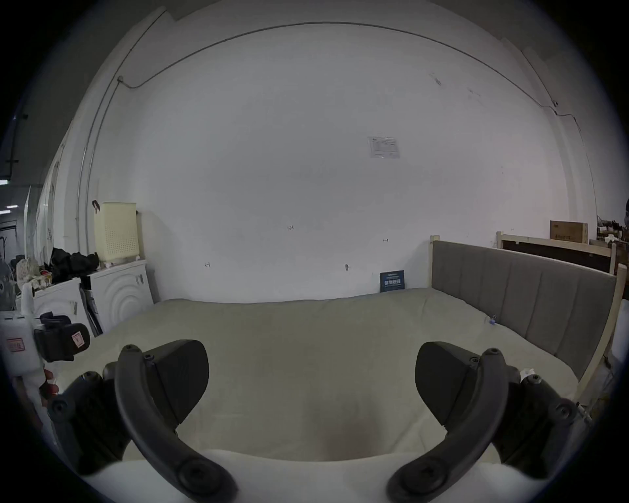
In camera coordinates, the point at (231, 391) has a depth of 40.2 centimeters.
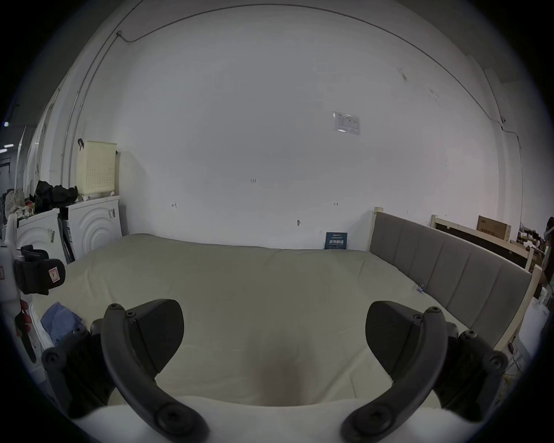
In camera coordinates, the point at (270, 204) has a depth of 115.1 centimeters.
